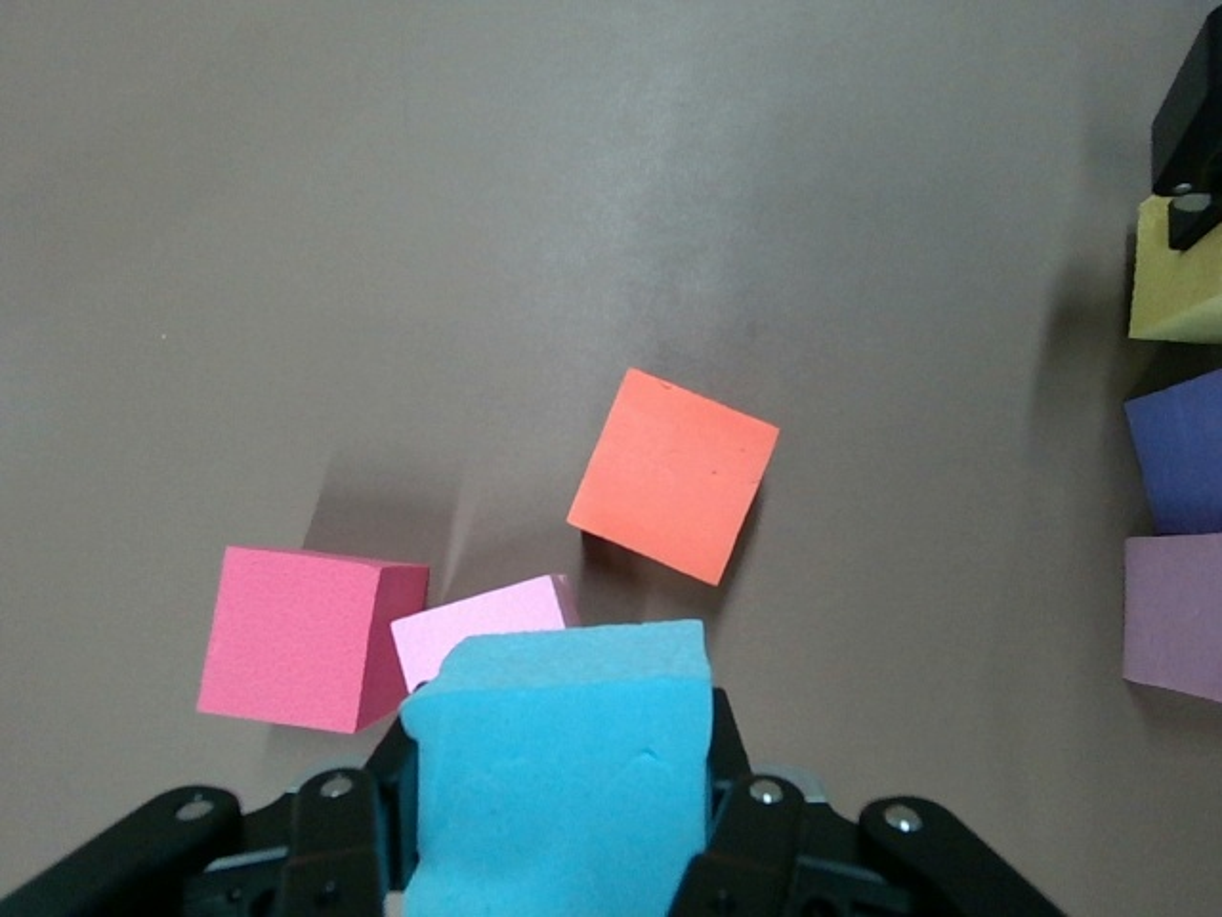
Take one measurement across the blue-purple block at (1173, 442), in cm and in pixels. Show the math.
Actual size: about 6.1 cm
Edges: (1173, 386), (1173, 533)
Apparent size = 533 - 386 = 147 px
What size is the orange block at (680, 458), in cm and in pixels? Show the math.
Actual size: about 6.1 cm
Edges: (641, 553), (705, 398)
Apparent size = sqrt((705 - 641)^2 + (553 - 398)^2) = 168 px
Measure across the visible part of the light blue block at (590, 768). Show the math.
Actual size: about 4.9 cm
Edges: (421, 768), (705, 768)
Apparent size = 705 - 421 = 284 px
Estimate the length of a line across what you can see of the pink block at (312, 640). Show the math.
Actual size: about 6.1 cm
Edges: (301, 724), (325, 554)
Apparent size = sqrt((325 - 301)^2 + (724 - 554)^2) = 172 px
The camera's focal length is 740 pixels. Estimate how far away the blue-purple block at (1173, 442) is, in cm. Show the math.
Depth = focal length * actual size / apparent size = 740 * 6.1 / 147 = 30.7 cm
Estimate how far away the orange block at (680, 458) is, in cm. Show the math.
Depth = focal length * actual size / apparent size = 740 * 6.1 / 168 = 26.9 cm
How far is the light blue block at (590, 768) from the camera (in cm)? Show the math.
Depth = focal length * actual size / apparent size = 740 * 4.9 / 284 = 12.8 cm
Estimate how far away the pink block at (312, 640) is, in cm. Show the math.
Depth = focal length * actual size / apparent size = 740 * 6.1 / 172 = 26.2 cm
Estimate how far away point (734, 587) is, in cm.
31.9
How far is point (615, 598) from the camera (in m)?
0.32
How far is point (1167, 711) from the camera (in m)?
0.30
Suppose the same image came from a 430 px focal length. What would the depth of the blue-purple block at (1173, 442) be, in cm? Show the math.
Depth = focal length * actual size / apparent size = 430 * 6.1 / 147 = 17.8 cm
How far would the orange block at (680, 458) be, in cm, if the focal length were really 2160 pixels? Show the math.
Depth = focal length * actual size / apparent size = 2160 * 6.1 / 168 = 78.4 cm
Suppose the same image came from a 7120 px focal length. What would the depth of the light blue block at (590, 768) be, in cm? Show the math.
Depth = focal length * actual size / apparent size = 7120 * 4.9 / 284 = 122.8 cm
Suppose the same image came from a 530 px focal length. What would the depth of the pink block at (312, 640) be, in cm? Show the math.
Depth = focal length * actual size / apparent size = 530 * 6.1 / 172 = 18.8 cm
